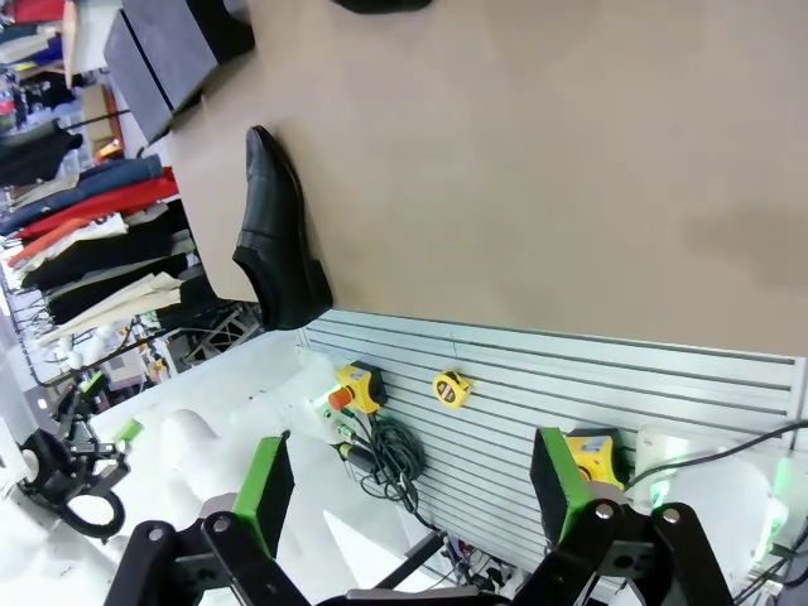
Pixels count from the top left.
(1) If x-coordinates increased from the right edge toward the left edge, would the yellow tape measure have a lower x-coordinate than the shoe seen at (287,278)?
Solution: yes
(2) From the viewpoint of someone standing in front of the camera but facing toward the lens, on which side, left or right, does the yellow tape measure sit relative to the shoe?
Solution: left
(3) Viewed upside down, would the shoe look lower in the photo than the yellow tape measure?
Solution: yes
